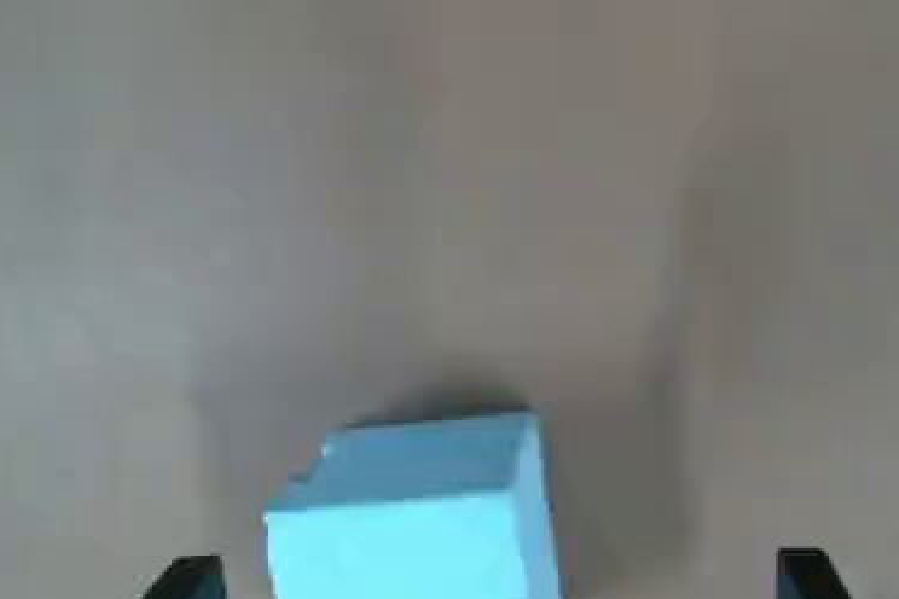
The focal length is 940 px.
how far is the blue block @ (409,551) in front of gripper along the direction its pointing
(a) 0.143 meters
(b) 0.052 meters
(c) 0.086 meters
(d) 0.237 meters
b
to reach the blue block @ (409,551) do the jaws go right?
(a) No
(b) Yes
a
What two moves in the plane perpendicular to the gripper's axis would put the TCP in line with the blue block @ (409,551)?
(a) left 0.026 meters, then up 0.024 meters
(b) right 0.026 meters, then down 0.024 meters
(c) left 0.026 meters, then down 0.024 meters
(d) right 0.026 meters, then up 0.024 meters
c
